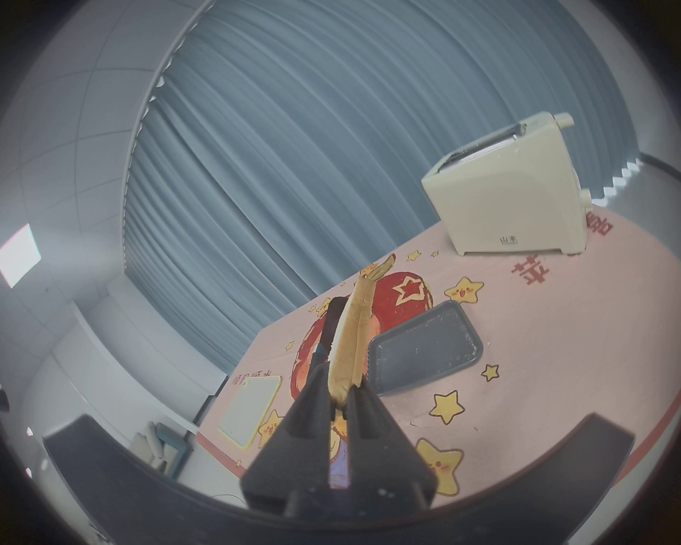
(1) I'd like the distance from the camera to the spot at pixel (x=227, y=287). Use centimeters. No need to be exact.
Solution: It's about 155 cm away.
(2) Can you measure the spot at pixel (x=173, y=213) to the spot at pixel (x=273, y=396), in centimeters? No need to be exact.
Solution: roughly 178 cm
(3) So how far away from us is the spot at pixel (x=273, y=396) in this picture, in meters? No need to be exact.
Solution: The depth is 0.36 m.
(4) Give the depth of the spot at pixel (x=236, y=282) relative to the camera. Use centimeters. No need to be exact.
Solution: It's 148 cm away.
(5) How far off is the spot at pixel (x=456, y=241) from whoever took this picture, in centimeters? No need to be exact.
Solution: About 29 cm.
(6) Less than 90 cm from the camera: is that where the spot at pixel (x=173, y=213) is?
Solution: no
